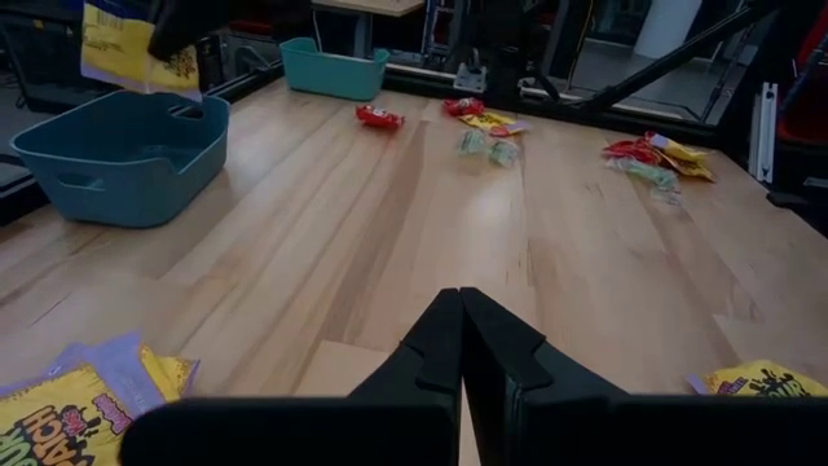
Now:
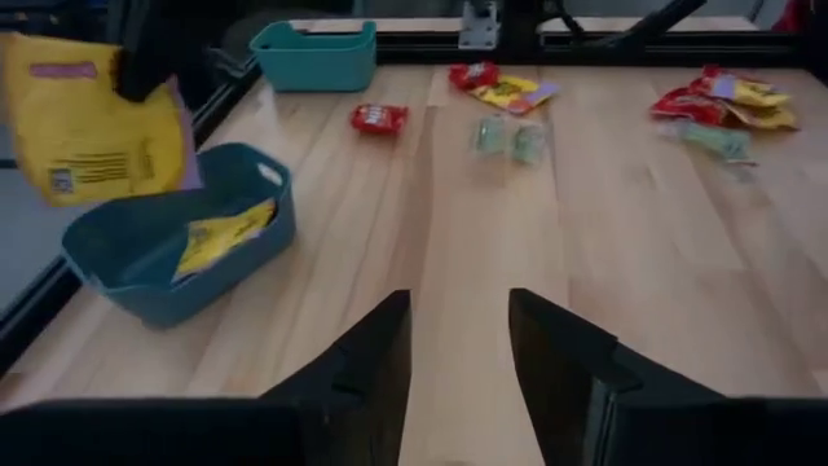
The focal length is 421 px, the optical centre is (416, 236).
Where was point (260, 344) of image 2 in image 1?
[259, 237]
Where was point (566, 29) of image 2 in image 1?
[541, 90]
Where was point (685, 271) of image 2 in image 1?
[621, 246]
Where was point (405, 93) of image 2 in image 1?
[403, 109]
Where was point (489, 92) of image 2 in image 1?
[474, 119]
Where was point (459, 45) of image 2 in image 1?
[454, 85]
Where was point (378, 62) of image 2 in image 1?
[383, 86]
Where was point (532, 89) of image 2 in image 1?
[510, 123]
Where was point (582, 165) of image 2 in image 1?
[546, 173]
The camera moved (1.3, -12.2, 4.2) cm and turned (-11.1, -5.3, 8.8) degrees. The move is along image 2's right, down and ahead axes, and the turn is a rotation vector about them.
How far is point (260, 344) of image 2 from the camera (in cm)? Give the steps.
In image 1: (259, 237)
Lens distortion: small
Corrected for the turn = (259, 237) rotated by (11.1, 5.3, -8.8) degrees = (296, 177)
Shift in y = 177 - 344 = -167 px
Pixels from centre = 177 - 236 = -59 px
Depth = (focal length * move down - pixels from centre * move ahead) / shift = (421 * (-12.2) - (-59) * 4.2) / (-167) = (-5136.2 - (-247.8)) / (-167) = -4888.4 / (-167) = 29.3 cm
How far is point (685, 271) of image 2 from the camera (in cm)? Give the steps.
In image 1: (621, 246)
Lens distortion: small
Corrected for the turn = (621, 246) rotated by (11.1, 5.3, -8.8) degrees = (669, 125)
Shift in y = 125 - 271 = -146 px
Pixels from centre = 125 - 236 = -111 px
Depth = (focal length * move down - pixels from centre * move ahead) / shift = (421 * (-12.2) - (-111) * 4.2) / (-146) = (-5136.2 - (-466.2)) / (-146) = -4670 / (-146) = 32.0 cm
